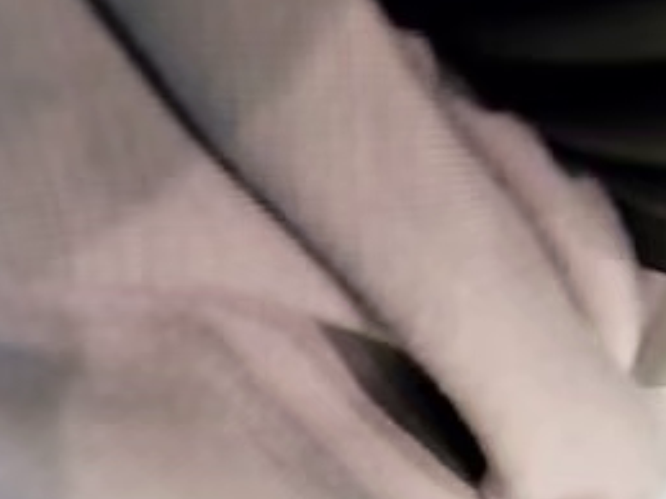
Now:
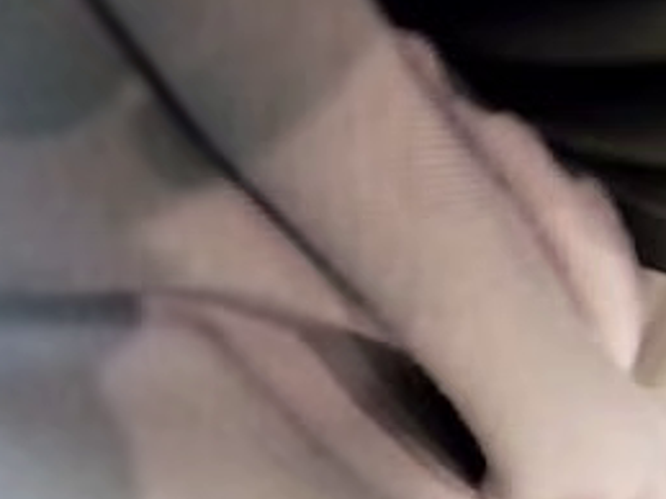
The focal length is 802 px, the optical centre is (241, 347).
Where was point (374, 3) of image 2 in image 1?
on the gripper
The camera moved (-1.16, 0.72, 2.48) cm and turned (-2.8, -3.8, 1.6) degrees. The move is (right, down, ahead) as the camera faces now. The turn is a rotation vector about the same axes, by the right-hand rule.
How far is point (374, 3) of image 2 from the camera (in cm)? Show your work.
Same point in image 1: it moves with the camera, so can't triangulate
Depth by eye ≈ 6.4 cm
